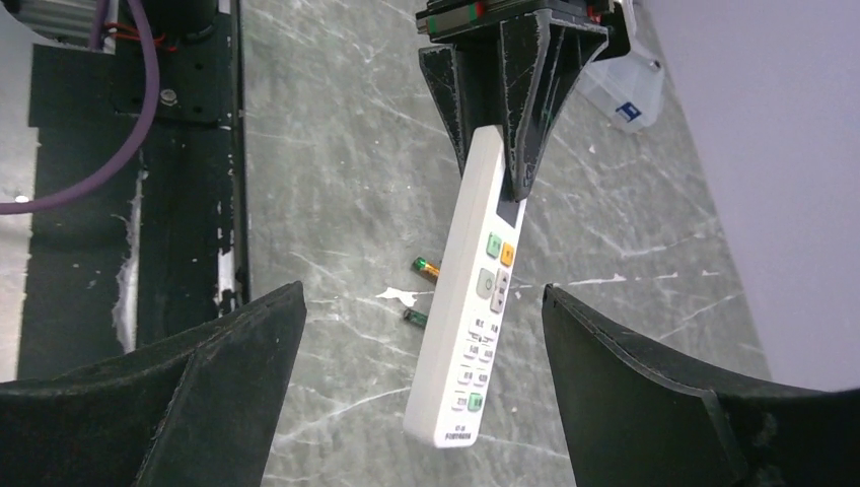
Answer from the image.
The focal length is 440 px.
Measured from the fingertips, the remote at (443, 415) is 61mm away.
